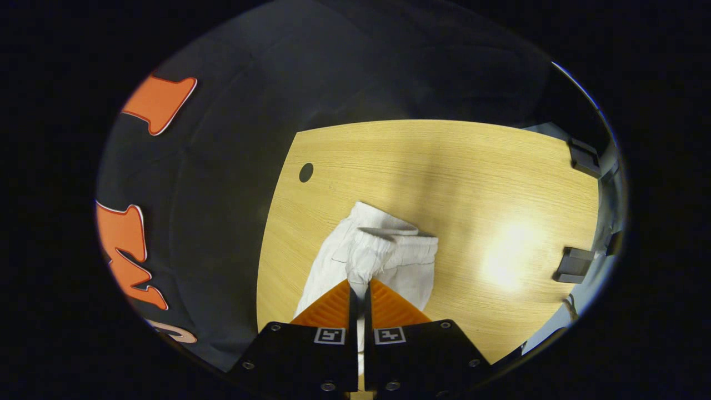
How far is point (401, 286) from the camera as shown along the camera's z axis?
17.4 cm

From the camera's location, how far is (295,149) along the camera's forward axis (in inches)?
18.28

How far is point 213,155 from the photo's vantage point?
0.917 feet

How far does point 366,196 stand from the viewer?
29.6 cm

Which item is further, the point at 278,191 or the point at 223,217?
the point at 278,191

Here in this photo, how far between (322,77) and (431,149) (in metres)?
0.396

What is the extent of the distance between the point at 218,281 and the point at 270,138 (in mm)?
470

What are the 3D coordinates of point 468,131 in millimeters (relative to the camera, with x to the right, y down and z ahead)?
(179, -132, 220)

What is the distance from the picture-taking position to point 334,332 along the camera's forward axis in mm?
61

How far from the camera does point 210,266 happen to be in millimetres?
313

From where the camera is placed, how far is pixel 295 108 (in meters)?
0.404

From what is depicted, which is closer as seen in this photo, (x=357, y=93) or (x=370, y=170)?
(x=370, y=170)

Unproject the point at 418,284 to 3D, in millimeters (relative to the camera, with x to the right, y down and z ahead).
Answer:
(76, 110, 188)

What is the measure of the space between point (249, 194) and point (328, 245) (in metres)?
0.265

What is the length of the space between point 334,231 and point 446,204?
0.611 feet

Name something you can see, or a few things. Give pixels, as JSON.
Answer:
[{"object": "gathered waistband", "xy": [397, 240]}]

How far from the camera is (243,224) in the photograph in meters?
0.392

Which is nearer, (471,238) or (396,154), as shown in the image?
(471,238)
